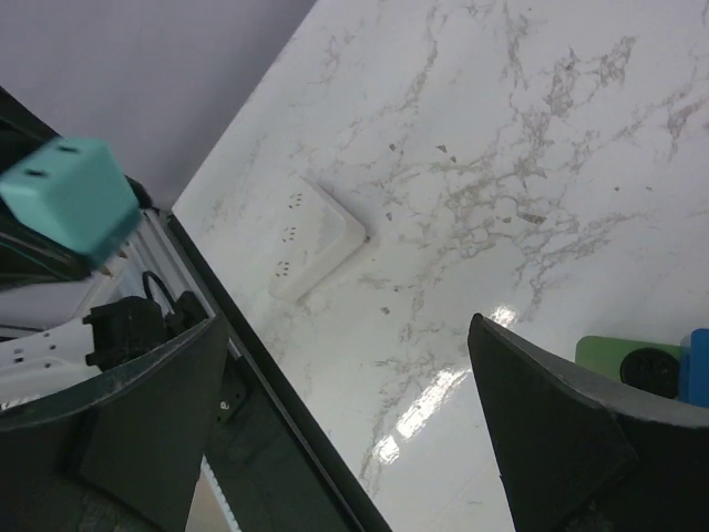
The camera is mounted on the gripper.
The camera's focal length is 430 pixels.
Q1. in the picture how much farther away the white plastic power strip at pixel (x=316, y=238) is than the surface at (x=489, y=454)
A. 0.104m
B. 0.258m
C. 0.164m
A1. A.

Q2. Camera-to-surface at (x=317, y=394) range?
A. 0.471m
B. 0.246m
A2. A.

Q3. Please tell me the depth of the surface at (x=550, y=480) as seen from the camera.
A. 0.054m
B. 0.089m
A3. B.

